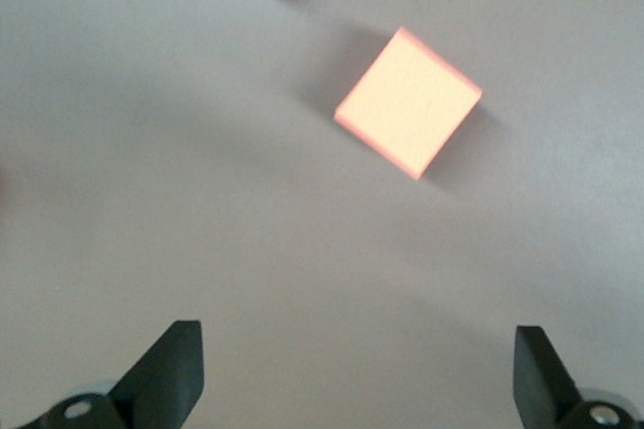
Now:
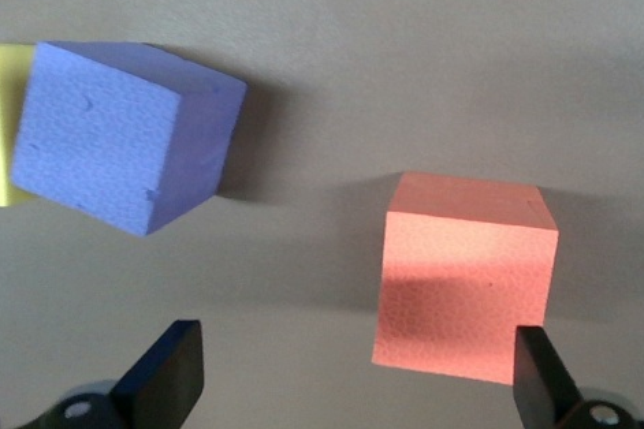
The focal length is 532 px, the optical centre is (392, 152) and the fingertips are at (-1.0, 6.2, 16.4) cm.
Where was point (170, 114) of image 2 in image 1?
out of view
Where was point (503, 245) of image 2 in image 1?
[446, 83]
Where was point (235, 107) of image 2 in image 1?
out of view
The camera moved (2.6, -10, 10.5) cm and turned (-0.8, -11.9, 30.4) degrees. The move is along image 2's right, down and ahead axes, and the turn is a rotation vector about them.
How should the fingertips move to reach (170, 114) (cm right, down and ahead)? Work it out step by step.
Match in image 1: out of view, so can't triangulate
Depth: about 19.0 cm
Right of the camera = (x - centre x) * depth / focal length = (170 - 392) * 19.0 / 532 = -7.9 cm
Down from the camera = (y - centre y) * depth / focal length = (114 - 152) * 19.0 / 532 = -1.4 cm
Offset = (right, down, depth) - fingertips = (-7.9, -1.4, 19.0) - (-1.0, 6.2, 16.4) = (-6.9, -7.6, 2.6) cm
Would closing now pinch that exact spot? no
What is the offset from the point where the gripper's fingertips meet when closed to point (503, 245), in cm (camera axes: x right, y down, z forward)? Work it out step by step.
Match in image 1: (446, 83)
Lens distortion: small
With the camera's turn undone = (446, 83) rotated by (0.8, 11.9, -30.4) degrees = (510, 25)
Parallax in y = 25 - 245 = -220 px
Pixels from centre = 25 - 152 = -127 px
Depth = (focal length * move down - pixels from centre * move ahead) / parallax = (532 * (-10) - (-127) * 10.5) / (-220) = (-5320 - (-1333.5)) / (-220) = -3986.5 / (-220) = 18.1 cm
Right of the camera = (x - centre x) * depth / focal length = (503 - 392) * 18.1 / 532 = 3.8 cm
Down from the camera = (y - centre y) * depth / focal length = (245 - 152) * 18.1 / 532 = 3.2 cm
Offset = (right, down, depth) - fingertips = (3.8, 3.2, 18.1) - (-1.0, 6.2, 16.4) = (4.8, -3.0, 1.7) cm
Would closing now pinch that exact spot? no
